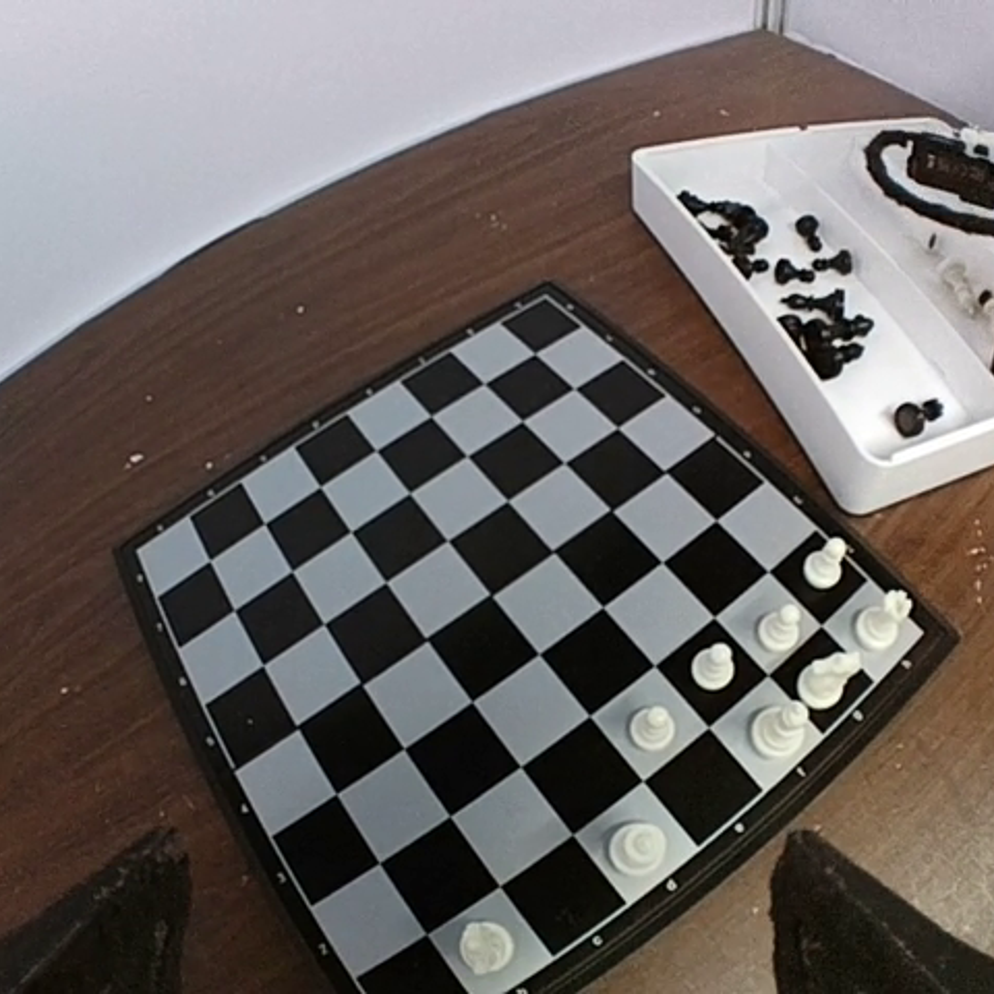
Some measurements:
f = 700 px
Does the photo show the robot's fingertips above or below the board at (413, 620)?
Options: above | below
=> below
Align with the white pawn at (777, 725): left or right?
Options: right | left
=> right
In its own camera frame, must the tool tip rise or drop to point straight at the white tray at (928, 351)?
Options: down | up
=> up
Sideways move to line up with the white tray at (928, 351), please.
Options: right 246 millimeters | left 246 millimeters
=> right 246 millimeters
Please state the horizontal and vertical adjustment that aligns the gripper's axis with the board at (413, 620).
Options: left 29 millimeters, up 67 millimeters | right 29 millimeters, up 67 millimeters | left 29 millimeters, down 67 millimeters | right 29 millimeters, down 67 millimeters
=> left 29 millimeters, down 67 millimeters
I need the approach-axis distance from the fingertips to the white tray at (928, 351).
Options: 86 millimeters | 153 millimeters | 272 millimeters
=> 272 millimeters
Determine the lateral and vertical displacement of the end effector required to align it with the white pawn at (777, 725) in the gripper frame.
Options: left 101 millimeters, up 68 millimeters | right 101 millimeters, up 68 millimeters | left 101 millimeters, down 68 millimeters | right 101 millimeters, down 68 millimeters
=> right 101 millimeters, down 68 millimeters
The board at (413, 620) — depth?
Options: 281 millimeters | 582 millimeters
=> 281 millimeters
